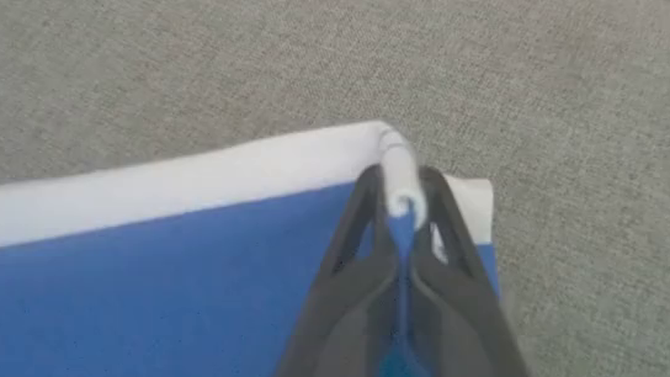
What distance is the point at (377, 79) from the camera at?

Somewhere near 16.0 cm.

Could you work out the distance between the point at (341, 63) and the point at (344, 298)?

Straight line: 9.8 cm.

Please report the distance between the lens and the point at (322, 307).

Its depth is about 7.8 cm.

